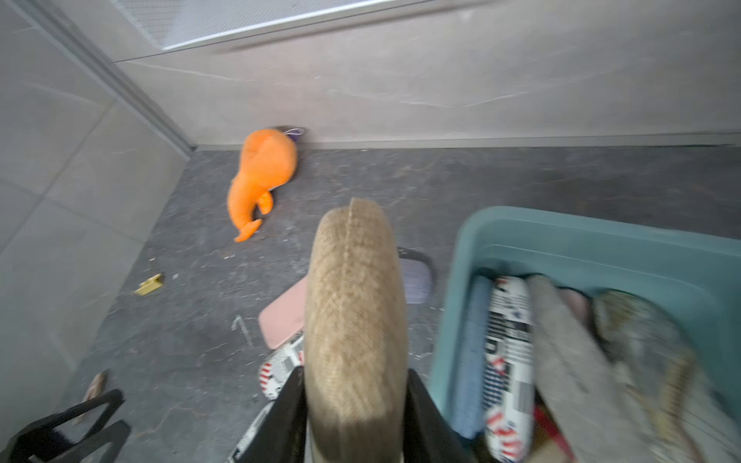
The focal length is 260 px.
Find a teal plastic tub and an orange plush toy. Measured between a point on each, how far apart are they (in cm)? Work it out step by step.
Teal plastic tub: at (498, 248), depth ≈ 28.9 cm
Orange plush toy: at (268, 150), depth ≈ 51.9 cm
Difference in the image plane ≈ 37.4 cm
Depth difference = 51.9 - 28.9 = 23.0 cm
Total distance = √(difference in the image plane² + depth difference²) = √(37.4² + 23.0²) = 43.9 cm
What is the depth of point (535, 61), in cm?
37.0
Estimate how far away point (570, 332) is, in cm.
26.3
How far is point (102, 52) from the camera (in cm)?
56.5
